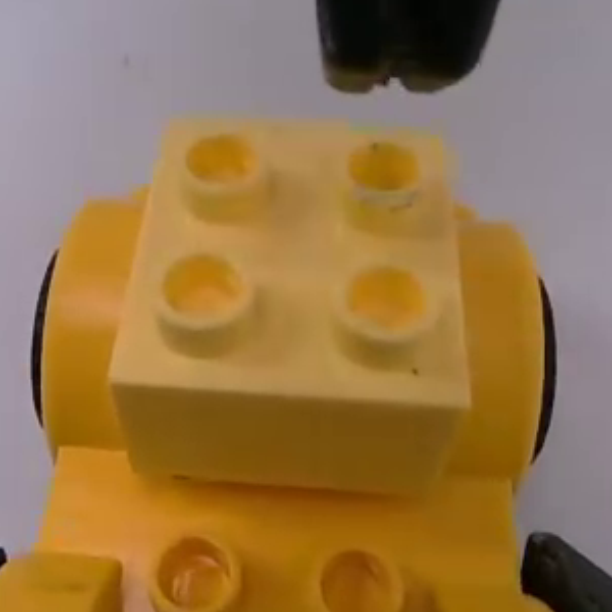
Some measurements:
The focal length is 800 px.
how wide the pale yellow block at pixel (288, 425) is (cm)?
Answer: 3.2 cm
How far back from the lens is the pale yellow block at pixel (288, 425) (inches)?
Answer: 3.0 in
